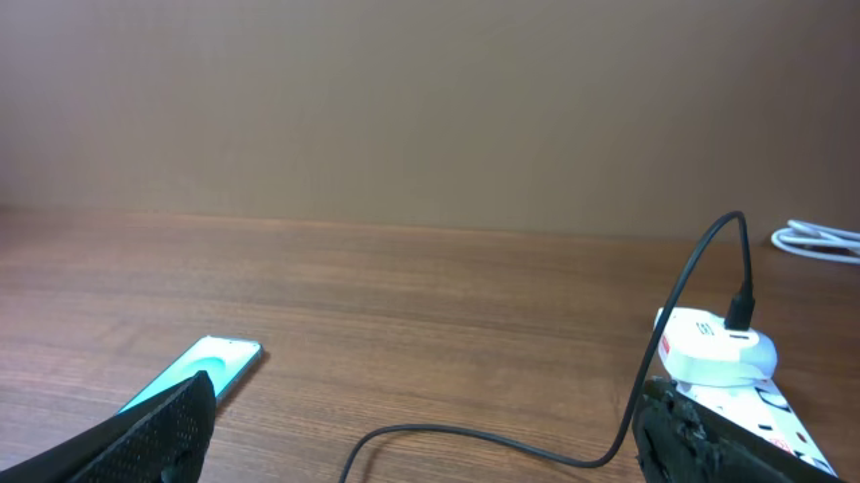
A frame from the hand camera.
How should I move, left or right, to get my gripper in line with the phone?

Left

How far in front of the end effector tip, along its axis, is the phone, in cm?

About 23.7 cm

